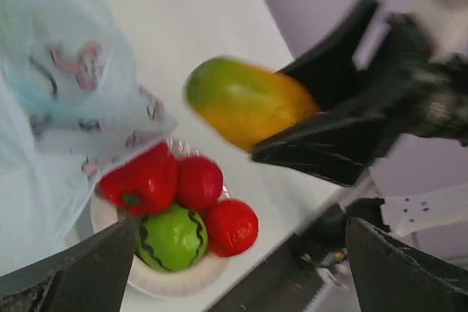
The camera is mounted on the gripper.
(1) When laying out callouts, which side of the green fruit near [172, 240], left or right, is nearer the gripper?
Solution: right
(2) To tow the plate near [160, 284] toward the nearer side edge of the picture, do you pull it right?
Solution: no
